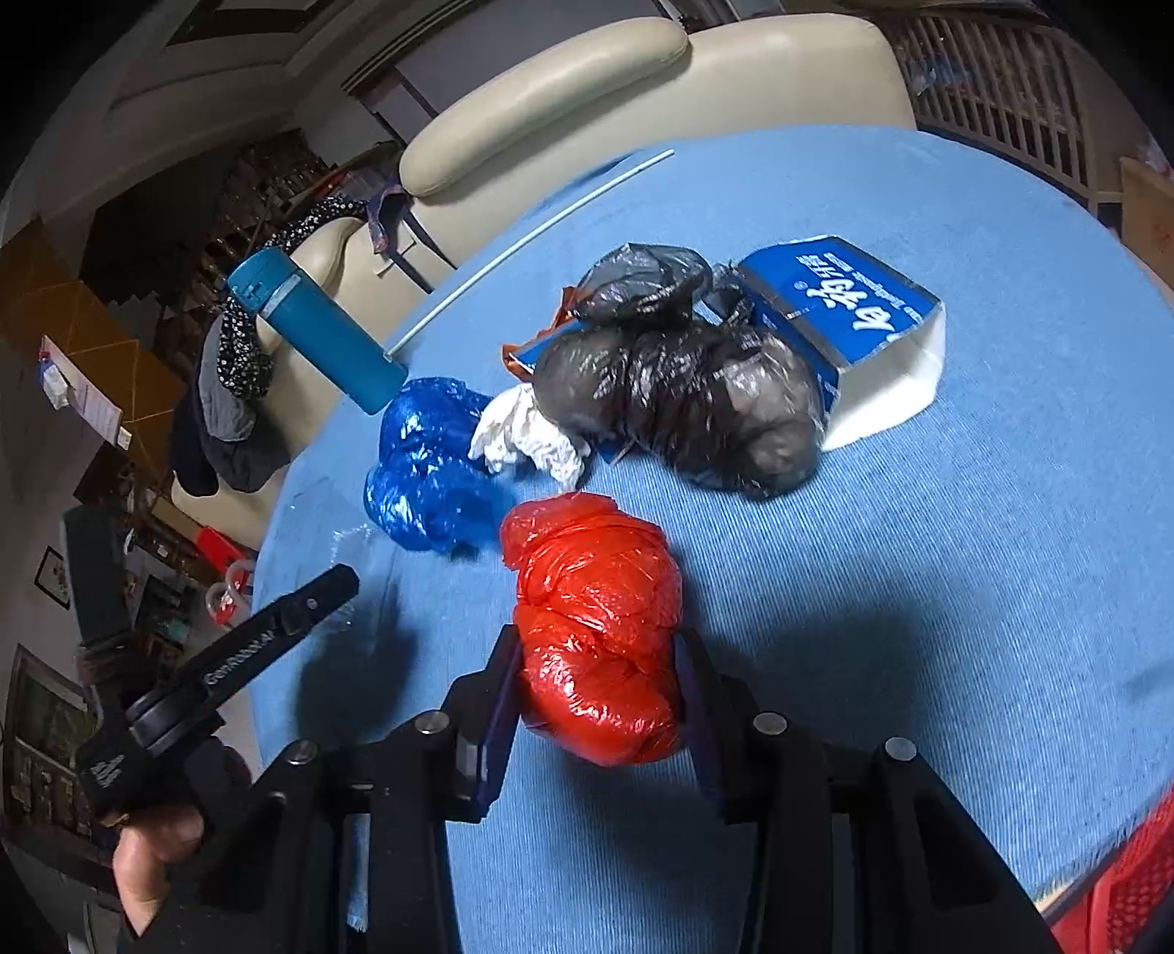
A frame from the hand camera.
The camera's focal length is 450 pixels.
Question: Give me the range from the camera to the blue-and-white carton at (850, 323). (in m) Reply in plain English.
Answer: The z-distance from the camera to the blue-and-white carton at (850, 323) is 0.124 meters.

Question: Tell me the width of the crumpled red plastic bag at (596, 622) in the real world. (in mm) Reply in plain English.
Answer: The crumpled red plastic bag at (596, 622) measures 42 millimeters across.

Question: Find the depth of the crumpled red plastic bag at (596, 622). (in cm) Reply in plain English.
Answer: The camera sees the crumpled red plastic bag at (596, 622) at a depth of 10.4 centimeters.

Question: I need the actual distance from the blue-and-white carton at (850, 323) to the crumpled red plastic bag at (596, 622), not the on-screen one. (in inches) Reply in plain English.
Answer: In the real scene, the blue-and-white carton at (850, 323) and the crumpled red plastic bag at (596, 622) are separated by 4.9 inches, point to point.

